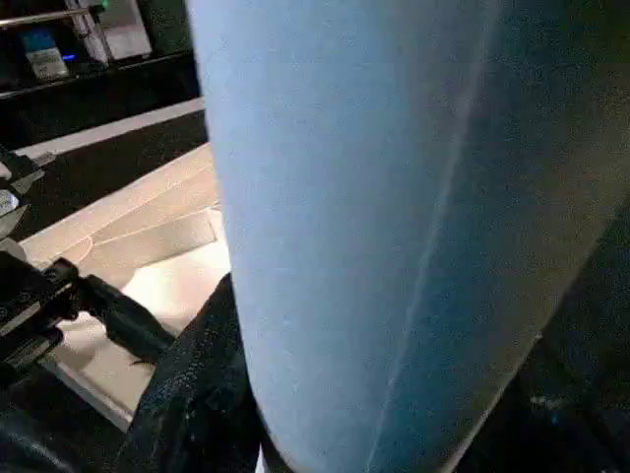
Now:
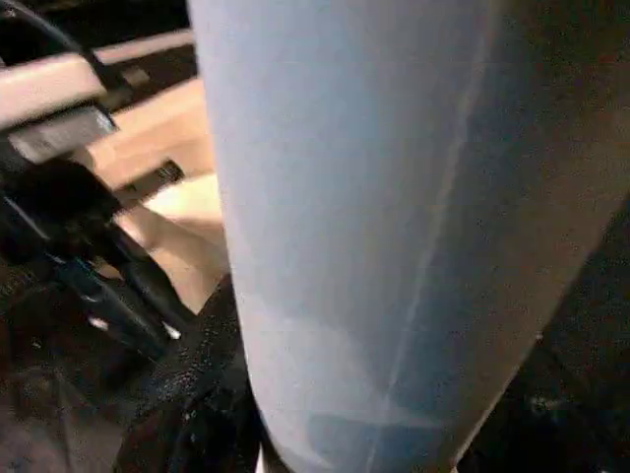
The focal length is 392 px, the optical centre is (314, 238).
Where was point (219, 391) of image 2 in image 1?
on the gripper
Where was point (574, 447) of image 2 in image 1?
on the gripper
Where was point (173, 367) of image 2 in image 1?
on the gripper
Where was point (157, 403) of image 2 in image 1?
on the gripper
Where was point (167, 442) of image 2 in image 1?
on the gripper
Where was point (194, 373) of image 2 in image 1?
on the gripper
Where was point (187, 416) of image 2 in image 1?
on the gripper
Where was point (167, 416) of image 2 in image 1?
on the gripper
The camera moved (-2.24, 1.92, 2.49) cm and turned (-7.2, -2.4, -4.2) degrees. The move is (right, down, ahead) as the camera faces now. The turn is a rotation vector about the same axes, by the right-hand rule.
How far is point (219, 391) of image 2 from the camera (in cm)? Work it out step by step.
Same point in image 1: it moves with the camera, so can't triangulate
Estimated depth ≈ 7.1 cm
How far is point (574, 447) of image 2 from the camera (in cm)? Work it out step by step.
Same point in image 1: it moves with the camera, so can't triangulate
Estimated depth ≈ 6.3 cm
